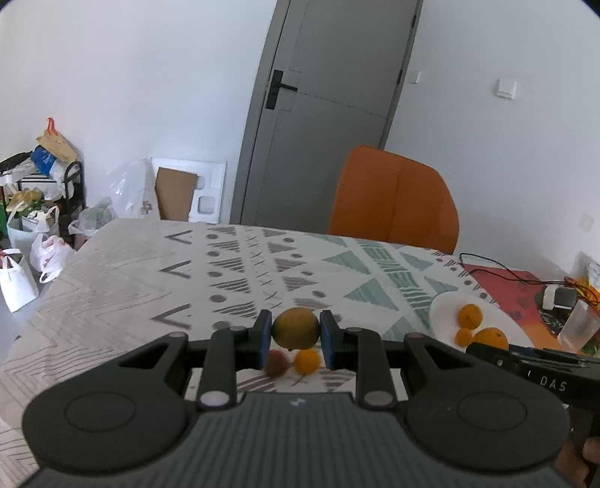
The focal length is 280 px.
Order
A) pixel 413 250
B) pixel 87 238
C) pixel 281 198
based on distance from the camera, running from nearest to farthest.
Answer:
pixel 413 250 < pixel 87 238 < pixel 281 198

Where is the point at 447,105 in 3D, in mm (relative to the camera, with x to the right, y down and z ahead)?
(754, -731, 1115)

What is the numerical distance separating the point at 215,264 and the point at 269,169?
1330mm

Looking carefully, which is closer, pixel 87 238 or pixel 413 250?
pixel 413 250

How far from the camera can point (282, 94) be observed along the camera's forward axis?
137.3 centimetres

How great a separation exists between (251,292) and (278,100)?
4.536 feet

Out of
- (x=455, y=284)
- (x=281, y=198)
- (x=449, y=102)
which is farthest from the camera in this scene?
(x=281, y=198)

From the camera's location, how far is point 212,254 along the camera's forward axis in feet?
1.218

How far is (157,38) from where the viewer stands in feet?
3.387

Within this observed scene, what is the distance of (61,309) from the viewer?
210 millimetres

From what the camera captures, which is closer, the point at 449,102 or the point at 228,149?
the point at 449,102

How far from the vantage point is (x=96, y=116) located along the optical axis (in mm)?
1150

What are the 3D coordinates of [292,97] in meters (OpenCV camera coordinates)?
(-0.028, -0.857, 1.398)

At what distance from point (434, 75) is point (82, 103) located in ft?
6.564

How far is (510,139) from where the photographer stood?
0.785 meters

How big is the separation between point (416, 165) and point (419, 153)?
25.50 inches

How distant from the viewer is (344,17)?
46.32 inches

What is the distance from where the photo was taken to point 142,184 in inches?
49.93

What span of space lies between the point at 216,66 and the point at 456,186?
4.443ft

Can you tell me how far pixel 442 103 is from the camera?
114.7 cm

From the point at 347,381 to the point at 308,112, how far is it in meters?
1.525

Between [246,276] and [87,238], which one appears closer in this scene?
[246,276]

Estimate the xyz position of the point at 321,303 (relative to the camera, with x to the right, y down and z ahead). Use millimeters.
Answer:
(28, 63, 332)
